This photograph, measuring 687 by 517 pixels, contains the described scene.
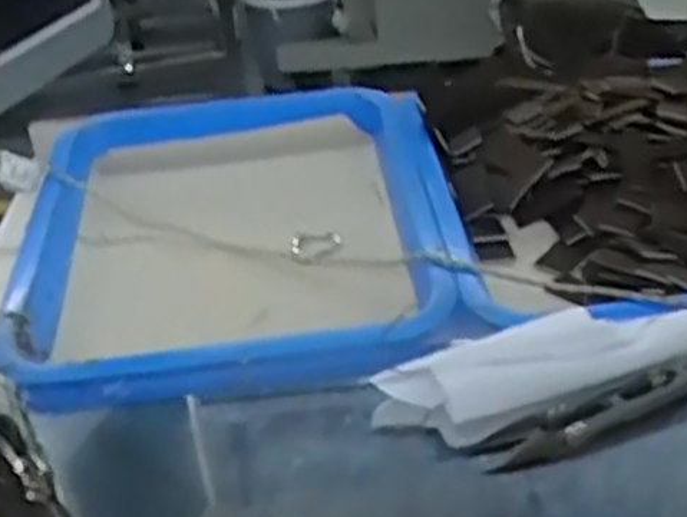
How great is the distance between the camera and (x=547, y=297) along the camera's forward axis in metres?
0.484

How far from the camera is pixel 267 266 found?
559mm

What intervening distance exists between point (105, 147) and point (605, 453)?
1.359ft

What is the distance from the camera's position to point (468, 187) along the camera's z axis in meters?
0.582

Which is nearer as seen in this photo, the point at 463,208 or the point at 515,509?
the point at 515,509

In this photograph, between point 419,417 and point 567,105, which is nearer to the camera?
point 419,417

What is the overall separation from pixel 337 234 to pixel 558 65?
26.1cm

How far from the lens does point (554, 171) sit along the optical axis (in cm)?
57.4

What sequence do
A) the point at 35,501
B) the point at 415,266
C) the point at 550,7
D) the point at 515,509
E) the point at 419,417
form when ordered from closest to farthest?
the point at 35,501, the point at 515,509, the point at 419,417, the point at 415,266, the point at 550,7

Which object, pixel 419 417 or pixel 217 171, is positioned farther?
pixel 217 171

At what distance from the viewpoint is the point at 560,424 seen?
0.400 metres

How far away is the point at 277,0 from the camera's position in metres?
2.527

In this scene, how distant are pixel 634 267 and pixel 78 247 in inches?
12.57

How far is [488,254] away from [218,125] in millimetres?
234

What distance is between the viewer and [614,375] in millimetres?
412

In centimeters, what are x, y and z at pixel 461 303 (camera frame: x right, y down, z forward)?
(5.6, 2.2, 46.6)

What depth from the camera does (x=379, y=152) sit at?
647 mm

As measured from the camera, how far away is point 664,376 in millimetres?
412

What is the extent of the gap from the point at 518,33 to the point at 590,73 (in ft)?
0.388

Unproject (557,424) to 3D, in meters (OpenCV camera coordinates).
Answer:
(0.089, 0.069, 0.400)

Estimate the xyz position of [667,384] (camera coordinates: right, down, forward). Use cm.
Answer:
(13.8, 5.3, 40.6)

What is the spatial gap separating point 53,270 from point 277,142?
191 millimetres

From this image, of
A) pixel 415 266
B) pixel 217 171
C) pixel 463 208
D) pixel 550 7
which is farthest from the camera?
pixel 550 7
